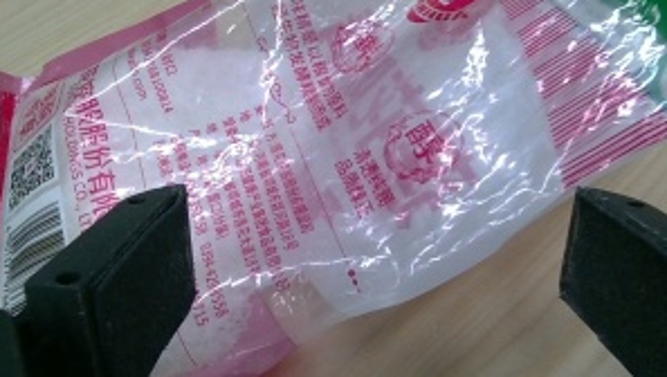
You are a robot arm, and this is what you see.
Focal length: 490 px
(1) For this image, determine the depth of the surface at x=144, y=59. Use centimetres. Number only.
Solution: 15.0
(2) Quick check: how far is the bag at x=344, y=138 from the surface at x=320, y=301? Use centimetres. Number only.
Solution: 4.5
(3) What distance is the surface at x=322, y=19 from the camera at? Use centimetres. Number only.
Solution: 14.8
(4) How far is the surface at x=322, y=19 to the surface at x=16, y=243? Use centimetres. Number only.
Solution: 10.8
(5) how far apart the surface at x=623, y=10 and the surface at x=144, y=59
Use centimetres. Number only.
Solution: 13.1
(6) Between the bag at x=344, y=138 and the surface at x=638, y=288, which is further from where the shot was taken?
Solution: bag at x=344, y=138
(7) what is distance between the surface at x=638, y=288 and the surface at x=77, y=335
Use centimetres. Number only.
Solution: 8.6
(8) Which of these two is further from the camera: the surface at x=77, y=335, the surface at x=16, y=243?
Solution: surface at x=16, y=243
